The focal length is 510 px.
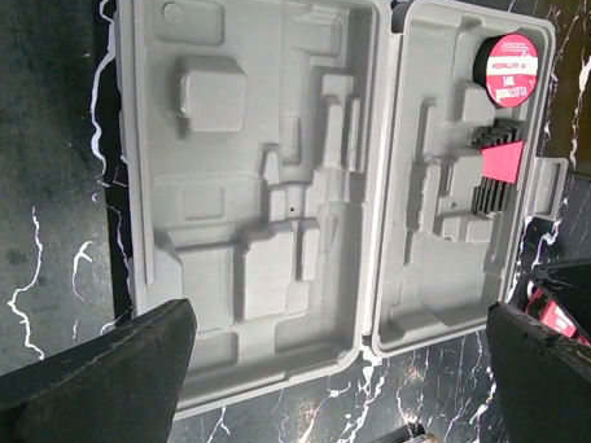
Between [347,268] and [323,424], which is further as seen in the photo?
[323,424]

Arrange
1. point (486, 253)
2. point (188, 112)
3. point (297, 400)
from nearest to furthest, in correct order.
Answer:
point (188, 112)
point (297, 400)
point (486, 253)

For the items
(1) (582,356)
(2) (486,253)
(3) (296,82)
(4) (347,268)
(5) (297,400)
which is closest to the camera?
(1) (582,356)

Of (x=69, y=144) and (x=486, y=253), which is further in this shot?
(x=486, y=253)

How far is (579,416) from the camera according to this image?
0.084 meters

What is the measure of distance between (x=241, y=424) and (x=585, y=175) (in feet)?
1.065

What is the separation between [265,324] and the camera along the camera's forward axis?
270mm

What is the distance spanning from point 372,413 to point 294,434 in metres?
0.063

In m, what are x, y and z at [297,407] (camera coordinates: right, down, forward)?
(0.001, 0.116, 0.310)

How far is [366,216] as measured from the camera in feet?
0.870

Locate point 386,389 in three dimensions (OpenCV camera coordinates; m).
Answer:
(0.065, 0.119, 0.347)

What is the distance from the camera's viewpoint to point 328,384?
31.8cm

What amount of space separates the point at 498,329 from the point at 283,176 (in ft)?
0.477

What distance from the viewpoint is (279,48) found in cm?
23.8

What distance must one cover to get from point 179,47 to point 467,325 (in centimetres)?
25.1

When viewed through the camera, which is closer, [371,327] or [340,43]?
[340,43]

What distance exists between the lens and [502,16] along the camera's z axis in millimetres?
274

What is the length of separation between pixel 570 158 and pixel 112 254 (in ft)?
1.109

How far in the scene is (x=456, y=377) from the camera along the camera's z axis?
0.385m

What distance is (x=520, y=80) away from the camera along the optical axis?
298mm

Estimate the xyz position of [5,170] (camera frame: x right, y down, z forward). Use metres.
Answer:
(-0.111, -0.019, 0.206)

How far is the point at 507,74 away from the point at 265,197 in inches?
6.52

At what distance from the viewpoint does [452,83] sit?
0.292m
